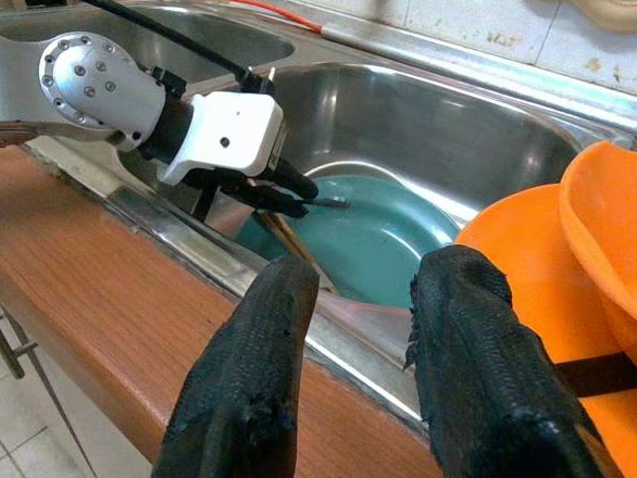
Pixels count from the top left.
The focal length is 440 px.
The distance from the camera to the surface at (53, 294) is 23.1 centimetres.
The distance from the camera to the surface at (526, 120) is 46.1 centimetres.
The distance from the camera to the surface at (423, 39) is 58.6 centimetres.
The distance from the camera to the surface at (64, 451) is 84.0 centimetres.
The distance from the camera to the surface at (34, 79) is 24.3 centimetres.
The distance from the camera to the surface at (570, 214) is 19.1 centimetres.
